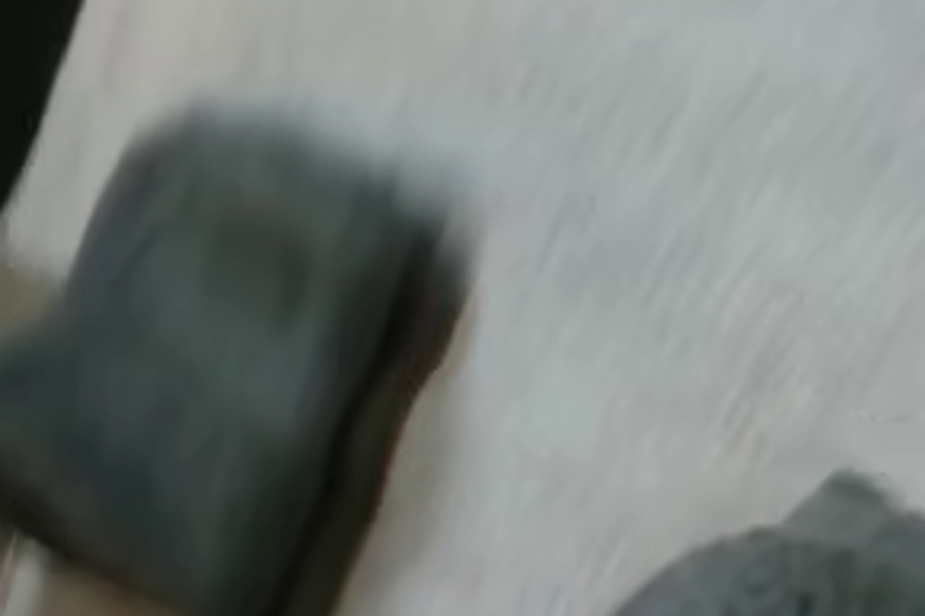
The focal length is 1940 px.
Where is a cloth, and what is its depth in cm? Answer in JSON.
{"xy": [186, 432], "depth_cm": 57.7}
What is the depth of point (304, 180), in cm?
55.2
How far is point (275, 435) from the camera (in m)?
0.55
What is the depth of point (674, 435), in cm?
52.4
